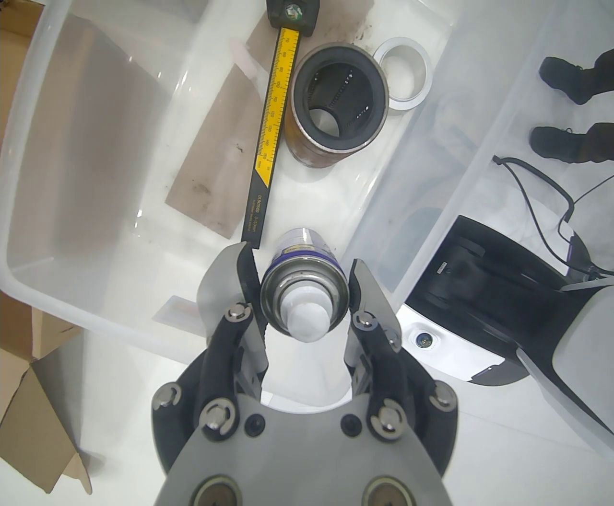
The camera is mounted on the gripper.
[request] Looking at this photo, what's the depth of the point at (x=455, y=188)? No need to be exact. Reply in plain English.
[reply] That's 11 centimeters.
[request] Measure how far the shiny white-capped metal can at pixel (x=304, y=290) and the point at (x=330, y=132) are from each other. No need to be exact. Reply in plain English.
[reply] Approximately 14 centimeters.
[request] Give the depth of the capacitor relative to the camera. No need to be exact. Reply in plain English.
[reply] I don't see any capacitor in this image.
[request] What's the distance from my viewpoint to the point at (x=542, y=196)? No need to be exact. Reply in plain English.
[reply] The camera is 92 centimeters from the point at (x=542, y=196).
